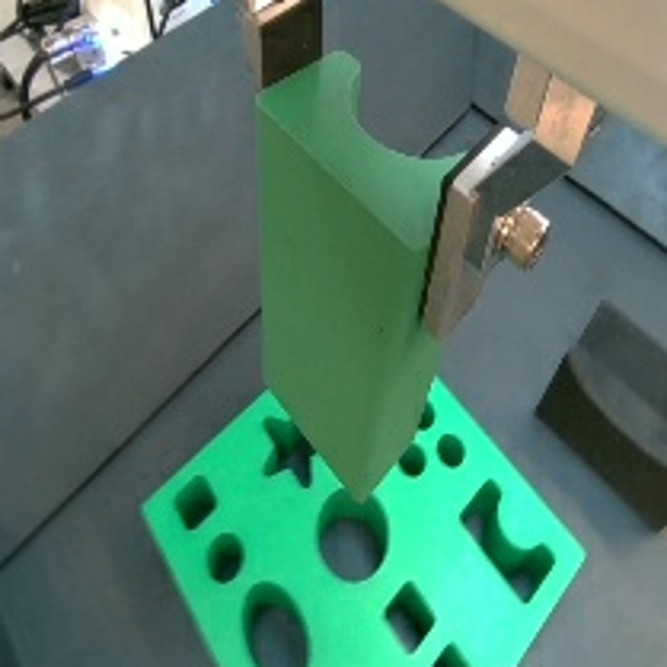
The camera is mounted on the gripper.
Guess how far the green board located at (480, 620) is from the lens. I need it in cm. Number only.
33.2
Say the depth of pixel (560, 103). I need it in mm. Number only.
91
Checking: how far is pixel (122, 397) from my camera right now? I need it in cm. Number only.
42.6
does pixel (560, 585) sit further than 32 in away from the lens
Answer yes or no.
No.
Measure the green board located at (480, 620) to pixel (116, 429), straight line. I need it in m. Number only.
0.309
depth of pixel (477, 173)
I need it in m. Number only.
0.107
